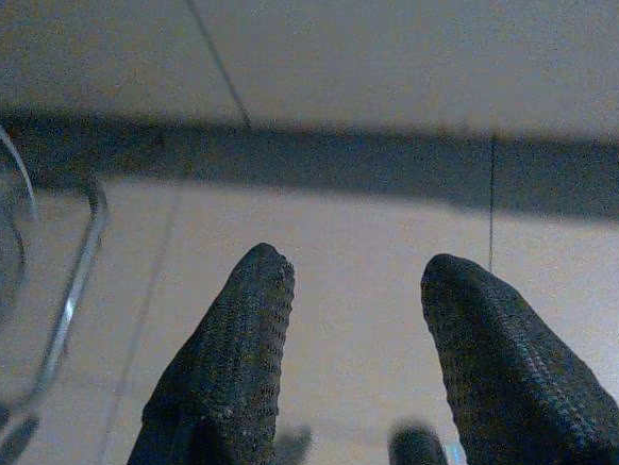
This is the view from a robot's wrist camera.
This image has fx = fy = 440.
How far back from the lens is the spot at pixel (x=523, y=329)?
A) 67mm B) 26mm C) 42mm D) 106mm
A) 67mm
Camera-to-spot at pixel (x=495, y=285) range?
A) 164mm B) 79mm C) 54mm D) 114mm
B) 79mm
Which is closer: the spot at pixel (x=136, y=311), the spot at pixel (x=250, y=262)?
A) the spot at pixel (x=250, y=262) B) the spot at pixel (x=136, y=311)
A) the spot at pixel (x=250, y=262)
How far from the camera would you say the spot at pixel (x=509, y=199) is?
A) 1334mm B) 703mm
B) 703mm
Give me the range from the camera to the spot at pixel (x=614, y=435).
A) 53mm B) 110mm C) 26mm
A) 53mm
Based on this photo, what's the distance between the spot at pixel (x=231, y=347) and the spot at pixel (x=136, y=311)?
A) 1453mm B) 762mm
B) 762mm
Find the distance between the spot at pixel (x=231, y=347) and the camera.
A) 102mm B) 66mm C) 43mm
B) 66mm
Straight-line distance, the spot at pixel (x=495, y=285) to the spot at pixel (x=250, y=262)?
A) 49mm B) 98mm C) 197mm
A) 49mm
